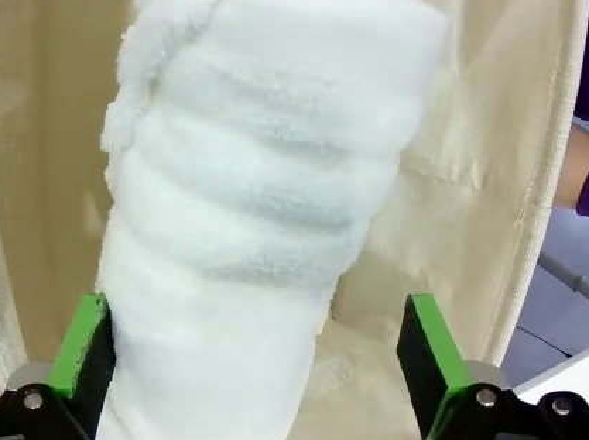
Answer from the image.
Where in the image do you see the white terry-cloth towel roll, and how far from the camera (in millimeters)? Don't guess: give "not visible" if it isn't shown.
(264, 203), 106 mm
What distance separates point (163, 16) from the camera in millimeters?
94 mm from the camera.
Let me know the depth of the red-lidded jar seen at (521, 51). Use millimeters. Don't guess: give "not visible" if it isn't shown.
not visible
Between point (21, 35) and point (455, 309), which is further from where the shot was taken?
Looks like point (455, 309).
